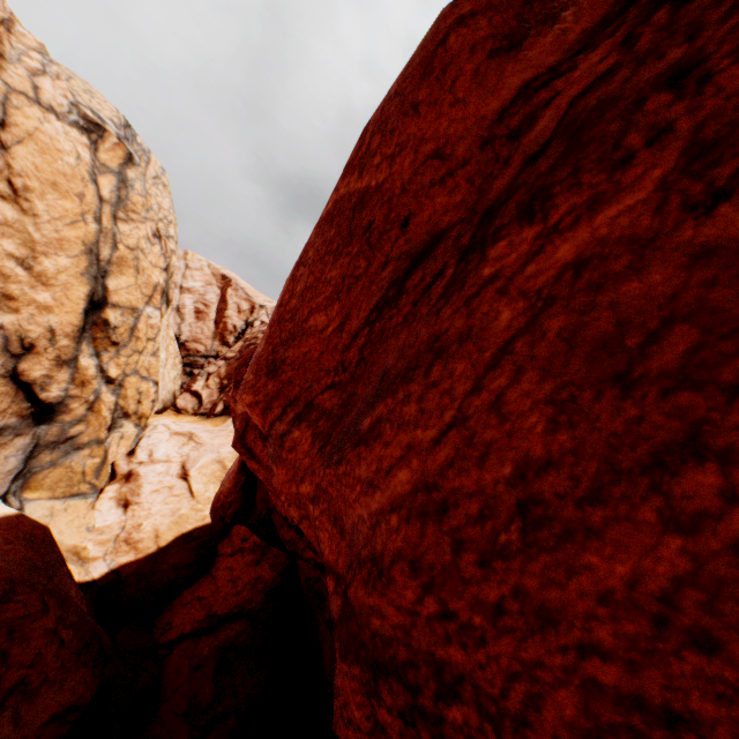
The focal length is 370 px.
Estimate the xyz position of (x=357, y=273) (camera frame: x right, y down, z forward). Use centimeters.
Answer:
(-11, -84, 321)

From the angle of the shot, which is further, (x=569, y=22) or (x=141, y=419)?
(x=141, y=419)

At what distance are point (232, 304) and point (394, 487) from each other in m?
38.1

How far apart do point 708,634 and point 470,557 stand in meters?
0.81

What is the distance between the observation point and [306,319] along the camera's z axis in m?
3.73

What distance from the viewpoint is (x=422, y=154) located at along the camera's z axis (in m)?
2.82

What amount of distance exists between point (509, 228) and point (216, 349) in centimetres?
3640

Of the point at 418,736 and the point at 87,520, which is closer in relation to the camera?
the point at 418,736

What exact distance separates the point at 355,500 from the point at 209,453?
21.4m

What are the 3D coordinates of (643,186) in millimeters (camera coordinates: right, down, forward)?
(1311, -875, 1767)

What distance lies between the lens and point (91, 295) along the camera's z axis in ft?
55.4

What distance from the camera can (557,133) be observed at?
2230mm

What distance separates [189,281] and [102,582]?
3097cm

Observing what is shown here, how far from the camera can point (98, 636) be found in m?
4.99

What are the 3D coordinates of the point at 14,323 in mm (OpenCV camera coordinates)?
(-13521, -1737, 14070)

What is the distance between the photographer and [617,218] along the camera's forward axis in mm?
1803

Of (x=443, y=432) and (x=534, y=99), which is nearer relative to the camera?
(x=443, y=432)

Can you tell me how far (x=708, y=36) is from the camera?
6.13 feet

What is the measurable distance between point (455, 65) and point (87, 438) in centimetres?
2119

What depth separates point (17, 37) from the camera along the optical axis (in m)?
14.1

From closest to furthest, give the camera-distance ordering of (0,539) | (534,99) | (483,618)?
(483,618) → (534,99) → (0,539)

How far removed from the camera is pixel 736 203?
148cm

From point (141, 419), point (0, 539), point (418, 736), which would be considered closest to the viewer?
point (418, 736)
